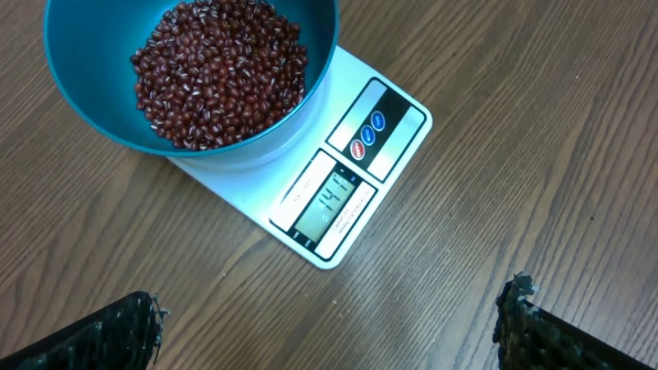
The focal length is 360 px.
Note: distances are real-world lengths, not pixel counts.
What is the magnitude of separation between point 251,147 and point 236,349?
0.155 m

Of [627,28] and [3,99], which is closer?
[3,99]

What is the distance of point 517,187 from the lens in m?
0.293

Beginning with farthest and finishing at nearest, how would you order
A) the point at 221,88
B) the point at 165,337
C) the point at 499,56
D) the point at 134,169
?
1. the point at 499,56
2. the point at 134,169
3. the point at 165,337
4. the point at 221,88

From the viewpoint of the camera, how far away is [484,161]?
0.974 feet

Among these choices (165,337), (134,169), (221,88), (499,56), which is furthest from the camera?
(499,56)

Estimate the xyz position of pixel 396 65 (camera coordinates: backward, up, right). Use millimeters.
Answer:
(-312, 104, 59)

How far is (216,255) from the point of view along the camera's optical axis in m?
0.278

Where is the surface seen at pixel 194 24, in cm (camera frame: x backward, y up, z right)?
(-25.9, 11.6, -9.7)

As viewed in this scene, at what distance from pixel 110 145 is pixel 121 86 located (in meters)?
0.072

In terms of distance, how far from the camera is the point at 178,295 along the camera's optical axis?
272 millimetres

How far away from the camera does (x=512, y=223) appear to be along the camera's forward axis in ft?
0.944

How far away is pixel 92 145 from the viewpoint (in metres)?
0.295

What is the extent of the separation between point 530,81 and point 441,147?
4.07 inches

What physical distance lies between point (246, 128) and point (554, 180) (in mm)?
251

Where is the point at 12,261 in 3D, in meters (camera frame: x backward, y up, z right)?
(-0.276, -0.059, -0.244)

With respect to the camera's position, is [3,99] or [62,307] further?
[3,99]

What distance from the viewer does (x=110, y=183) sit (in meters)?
0.289

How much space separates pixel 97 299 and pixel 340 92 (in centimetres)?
24.5

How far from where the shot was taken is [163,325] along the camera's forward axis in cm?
26.8

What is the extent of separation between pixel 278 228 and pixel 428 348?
14.5 centimetres

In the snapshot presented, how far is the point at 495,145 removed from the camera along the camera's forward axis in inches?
11.81

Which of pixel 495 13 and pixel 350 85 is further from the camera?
pixel 495 13
